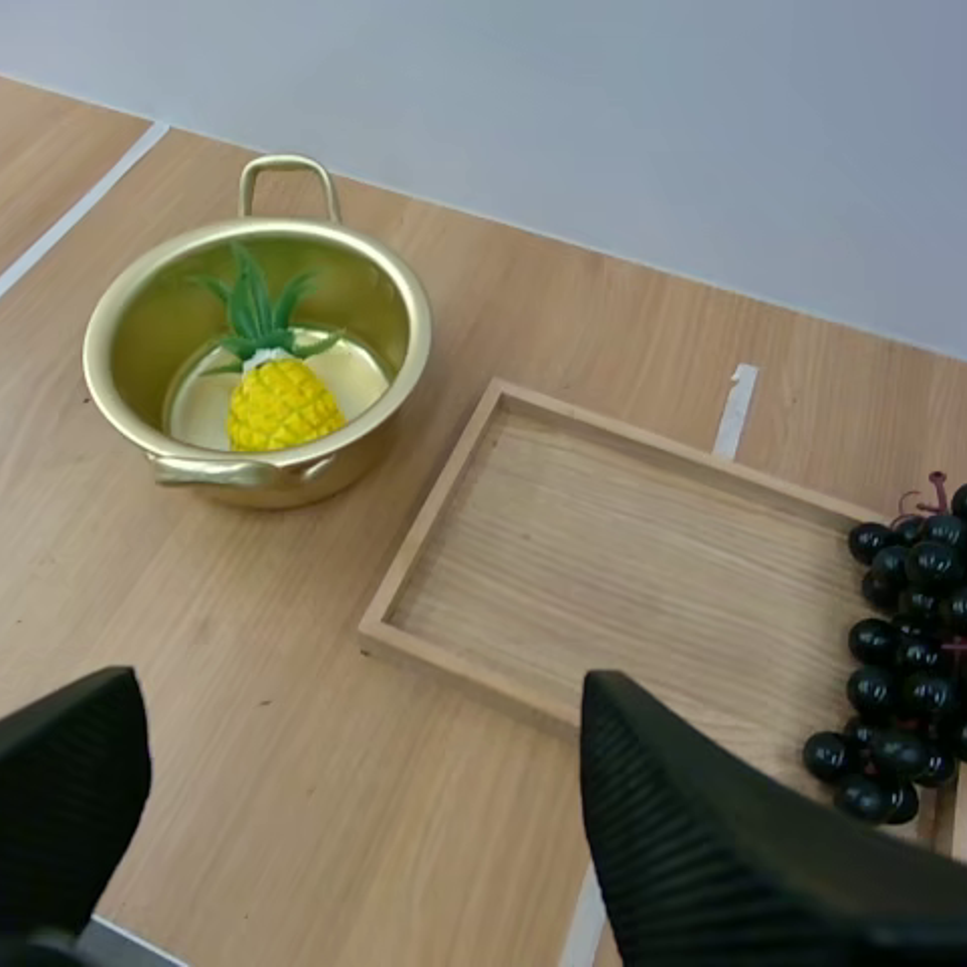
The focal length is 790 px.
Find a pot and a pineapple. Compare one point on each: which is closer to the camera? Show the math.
Pot: at (156, 323), depth ≈ 41.2 cm
Pineapple: at (281, 403), depth ≈ 37.3 cm
Depths: 37.3 < 41.2
Closer to the camera: pineapple
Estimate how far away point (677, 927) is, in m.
0.078
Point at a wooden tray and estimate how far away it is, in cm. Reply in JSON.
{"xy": [577, 542], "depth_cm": 39.0}
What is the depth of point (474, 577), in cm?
37.9
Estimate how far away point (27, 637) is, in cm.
36.7
